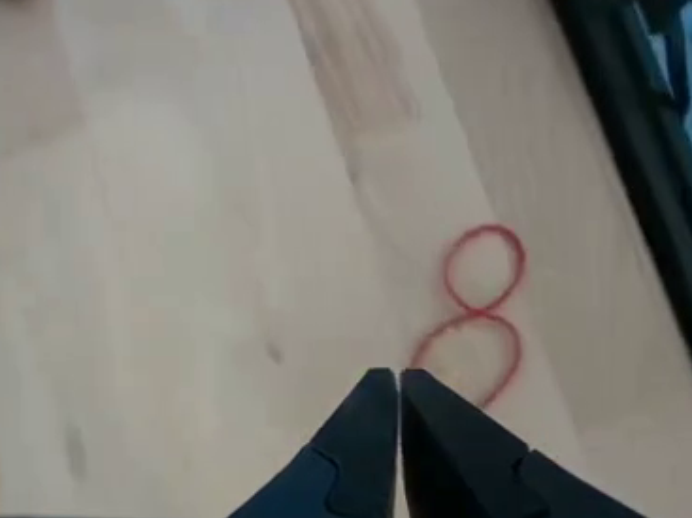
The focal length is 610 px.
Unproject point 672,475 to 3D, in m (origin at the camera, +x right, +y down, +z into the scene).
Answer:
(0.117, 0.078, 0.219)

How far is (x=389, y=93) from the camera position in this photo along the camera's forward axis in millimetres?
242

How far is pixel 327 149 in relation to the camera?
0.240 metres

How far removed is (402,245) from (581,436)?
9.5 centimetres

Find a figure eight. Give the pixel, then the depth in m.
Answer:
(483, 304), 0.230 m

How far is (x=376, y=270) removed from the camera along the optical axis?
0.233m

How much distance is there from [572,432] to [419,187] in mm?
107

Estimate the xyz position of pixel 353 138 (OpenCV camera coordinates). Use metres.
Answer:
(0.003, -0.046, 0.240)

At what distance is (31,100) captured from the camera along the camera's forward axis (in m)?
0.249

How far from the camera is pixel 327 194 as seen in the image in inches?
9.37

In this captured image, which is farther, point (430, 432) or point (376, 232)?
point (376, 232)

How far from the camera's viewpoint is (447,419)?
0.083 m

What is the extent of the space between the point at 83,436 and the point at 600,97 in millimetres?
237

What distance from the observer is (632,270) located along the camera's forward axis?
0.228 m

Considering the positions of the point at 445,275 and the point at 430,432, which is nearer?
the point at 430,432

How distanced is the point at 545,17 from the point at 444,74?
45 mm

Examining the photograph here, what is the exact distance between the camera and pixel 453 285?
0.759 feet
